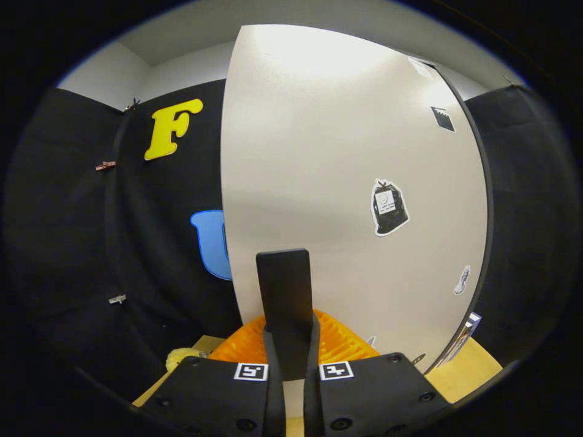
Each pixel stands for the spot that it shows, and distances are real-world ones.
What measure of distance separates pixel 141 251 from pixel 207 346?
1.670ft

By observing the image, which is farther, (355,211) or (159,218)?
(159,218)

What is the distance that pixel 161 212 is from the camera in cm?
64.8

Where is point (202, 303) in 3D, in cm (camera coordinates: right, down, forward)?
(-34.9, 37.6, 65.8)

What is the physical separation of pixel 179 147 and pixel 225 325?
822 mm

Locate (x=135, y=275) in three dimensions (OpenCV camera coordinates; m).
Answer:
(-0.663, 0.264, 0.626)

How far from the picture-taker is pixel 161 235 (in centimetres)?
64.8

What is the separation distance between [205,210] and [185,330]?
624 mm

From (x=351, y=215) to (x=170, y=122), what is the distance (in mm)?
867

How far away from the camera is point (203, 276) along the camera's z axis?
0.658 metres

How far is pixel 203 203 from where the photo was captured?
2.153ft

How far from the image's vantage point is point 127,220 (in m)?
0.623

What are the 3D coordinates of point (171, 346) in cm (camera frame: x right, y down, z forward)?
(-58.3, 69.1, 63.0)

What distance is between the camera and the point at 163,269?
64.4 cm

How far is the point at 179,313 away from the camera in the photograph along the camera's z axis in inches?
25.84

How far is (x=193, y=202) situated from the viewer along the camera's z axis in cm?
65.5

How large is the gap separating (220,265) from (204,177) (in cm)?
36.1

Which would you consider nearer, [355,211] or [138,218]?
[355,211]

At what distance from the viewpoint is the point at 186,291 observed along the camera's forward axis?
2.143 feet

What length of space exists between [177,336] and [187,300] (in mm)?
280

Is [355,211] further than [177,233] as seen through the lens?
No
